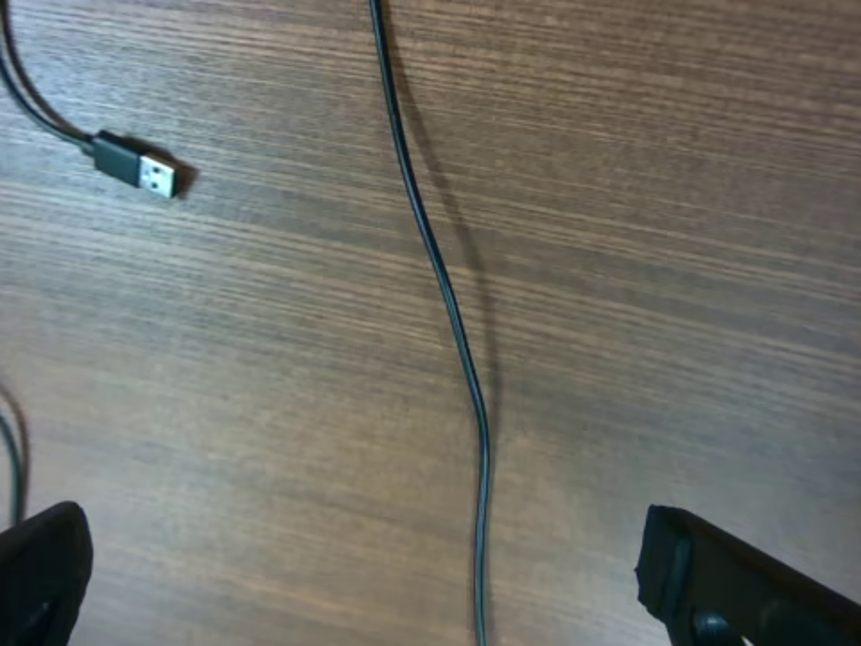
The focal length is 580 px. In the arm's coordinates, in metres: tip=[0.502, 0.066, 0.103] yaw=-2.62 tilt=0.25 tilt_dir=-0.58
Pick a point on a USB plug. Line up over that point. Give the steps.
USB plug: at (126, 160)
Where the gripper would land: (413, 356)
Gap right in the image ≈ -0.099 m
Gap up in the image ≈ 0.067 m
Image right, in the arm's axes = (cos(yaw), sin(yaw)) = (cos(-2.62), sin(-2.62)) = (-0.867, -0.498)
Image up, in the arm's axes = (-sin(yaw), cos(yaw)) = (0.498, -0.867)
Move = gap right × image right + gap up × image up = -0.099 × (-0.867, -0.498) + 0.067 × (0.498, -0.867) = (0.119, -0.009) m
New position = tip + move = (0.502, 0.066) + (0.119, -0.009) = (0.621, 0.057) m
Length of the move = √(0.119² + (-0.009)²) = 0.119 m
Lined up before the move (within 0.02 m)? 0.119 ≥ 0.02, so no
